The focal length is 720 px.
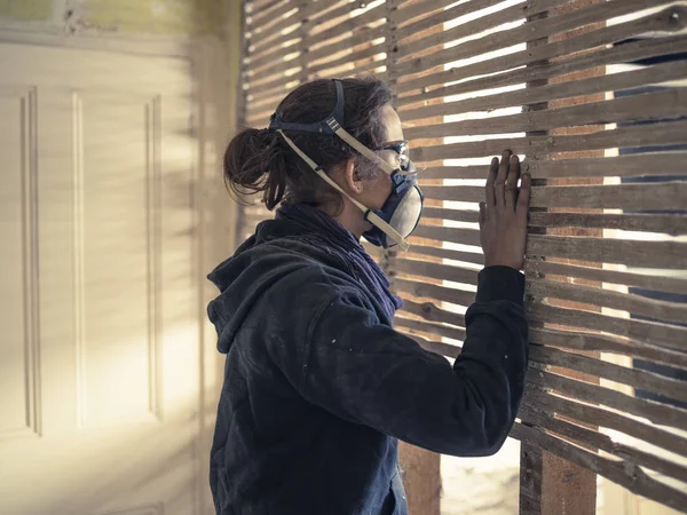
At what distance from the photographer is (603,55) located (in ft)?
3.34

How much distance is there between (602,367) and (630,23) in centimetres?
49

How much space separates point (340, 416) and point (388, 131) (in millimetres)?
506

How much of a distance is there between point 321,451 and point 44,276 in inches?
51.7

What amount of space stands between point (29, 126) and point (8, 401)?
773 mm

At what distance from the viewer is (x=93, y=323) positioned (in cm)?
211

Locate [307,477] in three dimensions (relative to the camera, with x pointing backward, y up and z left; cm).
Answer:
(-104, -32, 5)

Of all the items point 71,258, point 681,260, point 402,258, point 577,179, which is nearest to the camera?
point 681,260

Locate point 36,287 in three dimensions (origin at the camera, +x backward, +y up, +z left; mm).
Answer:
(-2035, -86, 872)

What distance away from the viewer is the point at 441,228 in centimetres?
138

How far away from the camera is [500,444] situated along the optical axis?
100cm

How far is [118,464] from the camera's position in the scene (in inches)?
84.5

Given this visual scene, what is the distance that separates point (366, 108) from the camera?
3.97 ft

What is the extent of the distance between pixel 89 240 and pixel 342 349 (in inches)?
54.6

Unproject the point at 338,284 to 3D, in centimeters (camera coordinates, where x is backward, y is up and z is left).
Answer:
(-104, -4, 1)

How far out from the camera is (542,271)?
114 centimetres

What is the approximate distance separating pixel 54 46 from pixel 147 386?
3.37 ft

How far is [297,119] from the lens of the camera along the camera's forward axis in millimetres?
1207

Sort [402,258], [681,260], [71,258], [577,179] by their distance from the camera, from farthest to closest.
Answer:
[71,258]
[402,258]
[577,179]
[681,260]

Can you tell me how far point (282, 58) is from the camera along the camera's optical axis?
85.4 inches

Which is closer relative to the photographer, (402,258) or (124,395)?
(402,258)

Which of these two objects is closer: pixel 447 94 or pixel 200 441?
pixel 447 94

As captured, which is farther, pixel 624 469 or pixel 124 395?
pixel 124 395
